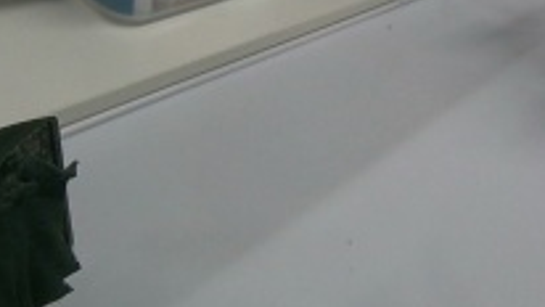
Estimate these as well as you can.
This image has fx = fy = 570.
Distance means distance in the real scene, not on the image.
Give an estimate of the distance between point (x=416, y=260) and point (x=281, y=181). Approximately 2.4 inches
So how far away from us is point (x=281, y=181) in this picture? Approximately 9.3 inches
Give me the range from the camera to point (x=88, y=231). Approximately 7.9 inches
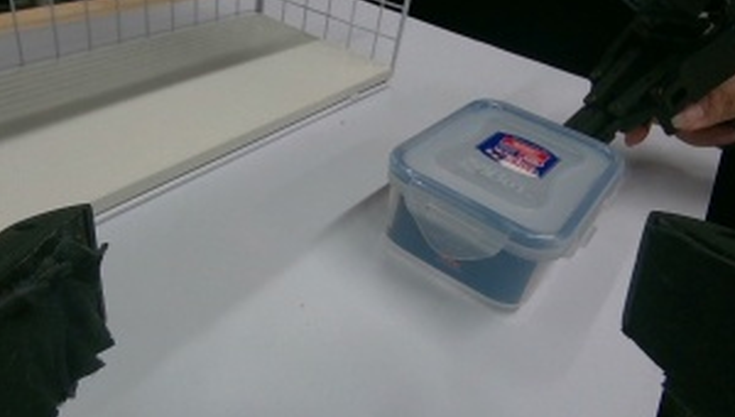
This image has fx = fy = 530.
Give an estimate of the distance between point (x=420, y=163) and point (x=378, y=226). Approximately 2.0 inches
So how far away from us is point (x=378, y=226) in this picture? Approximately 11.6 inches
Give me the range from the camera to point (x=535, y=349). Approximately 9.6 inches
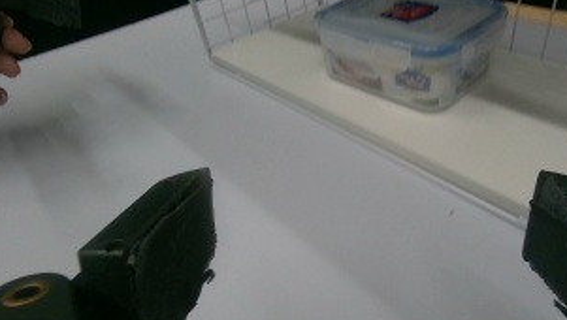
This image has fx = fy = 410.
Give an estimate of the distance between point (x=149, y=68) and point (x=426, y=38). Approximately 12.2 inches
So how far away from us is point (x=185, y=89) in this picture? Approximately 15.8 inches
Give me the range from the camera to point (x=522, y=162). Approximately 8.6 inches
